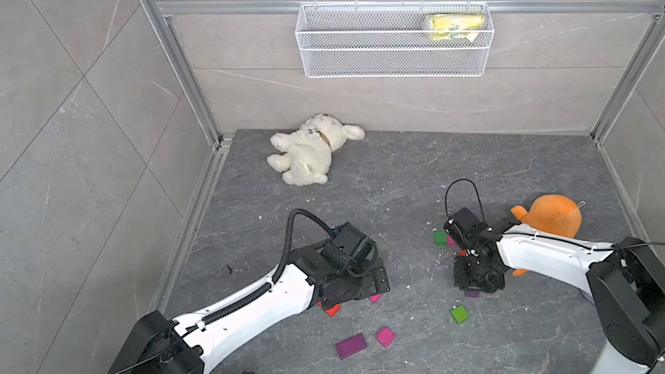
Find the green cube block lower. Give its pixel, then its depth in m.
(461, 314), 0.877 m
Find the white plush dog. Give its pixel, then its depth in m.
(304, 161), 1.044 m
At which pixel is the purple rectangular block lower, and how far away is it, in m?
(349, 347), 0.837 m
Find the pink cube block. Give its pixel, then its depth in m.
(386, 337), 0.848 m
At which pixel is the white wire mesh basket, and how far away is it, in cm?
(421, 39), 91.5 cm
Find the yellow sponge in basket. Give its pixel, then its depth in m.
(441, 27), 0.870 m
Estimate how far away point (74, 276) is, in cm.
73.4
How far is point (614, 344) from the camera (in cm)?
50.9
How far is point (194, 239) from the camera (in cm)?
101.9
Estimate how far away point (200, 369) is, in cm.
41.4
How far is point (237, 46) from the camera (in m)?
1.036
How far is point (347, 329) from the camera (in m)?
0.865
